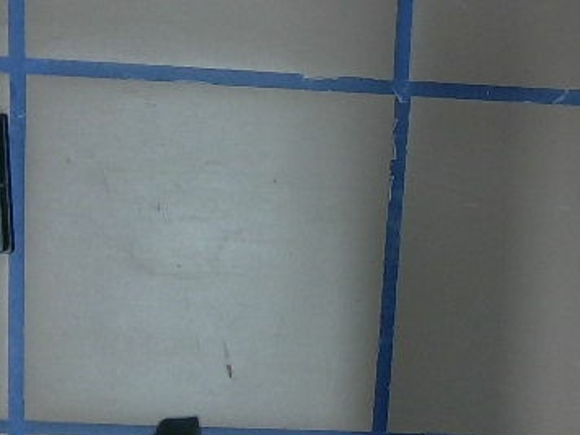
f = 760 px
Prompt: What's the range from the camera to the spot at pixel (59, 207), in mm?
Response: 502 millimetres.

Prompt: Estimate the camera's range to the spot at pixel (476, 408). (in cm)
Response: 51.8 centimetres.

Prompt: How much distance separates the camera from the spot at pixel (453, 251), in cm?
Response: 49.5 centimetres.

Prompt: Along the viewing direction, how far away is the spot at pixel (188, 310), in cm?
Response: 51.3 centimetres.

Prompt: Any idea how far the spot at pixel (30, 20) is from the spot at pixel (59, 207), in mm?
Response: 119 millimetres.

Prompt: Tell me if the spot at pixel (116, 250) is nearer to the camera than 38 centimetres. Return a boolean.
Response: False

